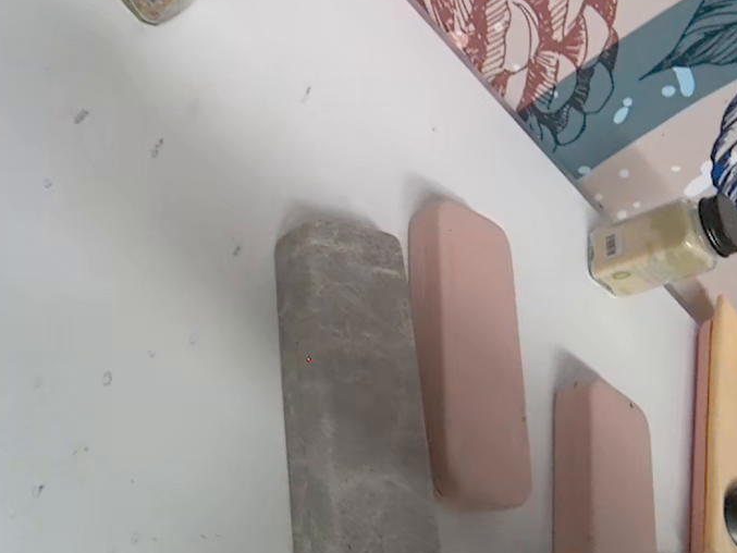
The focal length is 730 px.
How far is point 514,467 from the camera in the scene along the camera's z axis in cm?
42.6

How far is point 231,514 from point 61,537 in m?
0.075

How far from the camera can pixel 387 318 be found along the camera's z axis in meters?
0.383

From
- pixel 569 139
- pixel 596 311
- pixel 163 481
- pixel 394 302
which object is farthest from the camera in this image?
pixel 569 139

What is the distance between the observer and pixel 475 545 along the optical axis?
0.430 metres

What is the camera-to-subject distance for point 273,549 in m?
0.343

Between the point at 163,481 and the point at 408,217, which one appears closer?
the point at 163,481

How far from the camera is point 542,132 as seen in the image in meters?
0.654

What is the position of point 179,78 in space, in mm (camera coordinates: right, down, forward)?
(-101, -98, 372)

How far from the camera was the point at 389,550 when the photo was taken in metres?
0.344

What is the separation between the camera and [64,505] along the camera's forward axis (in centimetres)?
28.3

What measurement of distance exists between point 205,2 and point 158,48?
0.050 meters

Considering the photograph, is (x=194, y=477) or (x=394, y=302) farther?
(x=394, y=302)

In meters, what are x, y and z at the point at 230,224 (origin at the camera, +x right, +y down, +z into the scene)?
(-0.072, -0.026, 0.373)

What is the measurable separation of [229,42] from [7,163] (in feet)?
0.497

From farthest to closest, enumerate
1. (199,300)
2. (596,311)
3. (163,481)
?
(596,311) > (199,300) > (163,481)

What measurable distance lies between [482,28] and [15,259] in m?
0.427

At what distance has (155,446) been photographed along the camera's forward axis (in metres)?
0.315

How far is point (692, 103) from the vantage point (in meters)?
0.611

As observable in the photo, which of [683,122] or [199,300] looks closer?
[199,300]

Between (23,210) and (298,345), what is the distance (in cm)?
13.8

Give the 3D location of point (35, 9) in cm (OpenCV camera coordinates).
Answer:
(-15.8, -11.8, 32.5)

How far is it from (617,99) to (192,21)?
0.383m
